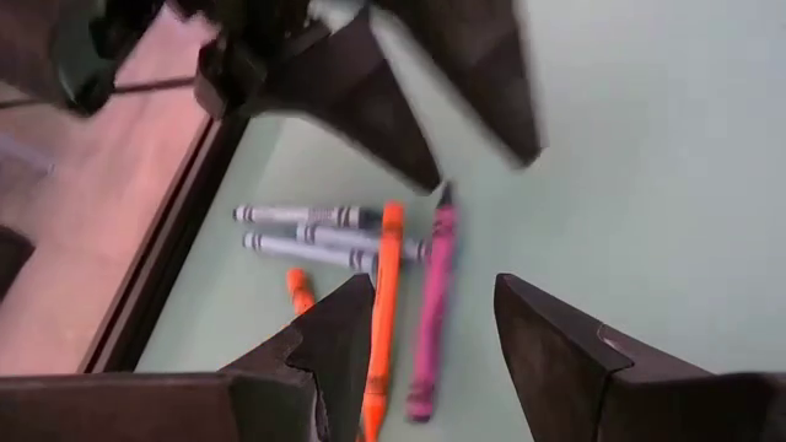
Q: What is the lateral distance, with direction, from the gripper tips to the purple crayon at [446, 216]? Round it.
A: Right: 1 cm
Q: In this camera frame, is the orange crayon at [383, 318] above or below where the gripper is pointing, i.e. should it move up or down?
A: Down
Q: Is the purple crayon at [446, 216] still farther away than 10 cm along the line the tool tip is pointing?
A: Nope
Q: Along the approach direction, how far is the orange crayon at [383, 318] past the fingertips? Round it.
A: 4 cm
